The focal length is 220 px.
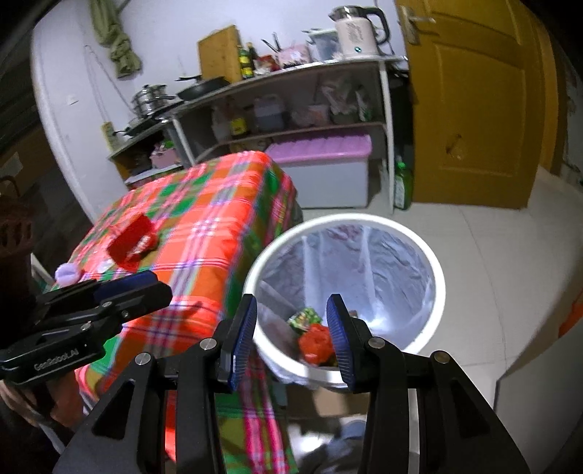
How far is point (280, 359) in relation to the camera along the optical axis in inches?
7.80

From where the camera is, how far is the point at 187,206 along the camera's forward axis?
39.5cm

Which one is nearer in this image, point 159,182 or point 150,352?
point 150,352

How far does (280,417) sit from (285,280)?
207mm

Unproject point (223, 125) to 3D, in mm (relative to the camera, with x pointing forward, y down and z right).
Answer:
(1178, -724, -401)

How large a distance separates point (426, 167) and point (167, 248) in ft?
3.534

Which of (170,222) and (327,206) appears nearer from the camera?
(170,222)

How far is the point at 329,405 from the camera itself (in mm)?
354

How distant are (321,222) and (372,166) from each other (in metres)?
1.193

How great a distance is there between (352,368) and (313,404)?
0.404 meters

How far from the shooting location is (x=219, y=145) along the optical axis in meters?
1.274

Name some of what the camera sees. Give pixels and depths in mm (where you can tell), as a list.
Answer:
- crumpled red wrapper (316, 341): 274 mm
- clear bag (394, 263)
- green packet (305, 316): 367 mm

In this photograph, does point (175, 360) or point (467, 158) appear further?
point (467, 158)

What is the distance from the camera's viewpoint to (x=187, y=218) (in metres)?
0.352

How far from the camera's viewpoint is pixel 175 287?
0.242 m

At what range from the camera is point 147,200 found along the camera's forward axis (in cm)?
50.4

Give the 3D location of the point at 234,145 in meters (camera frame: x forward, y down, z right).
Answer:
(1.321, -0.647, -0.363)

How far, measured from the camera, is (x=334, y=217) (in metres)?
0.340
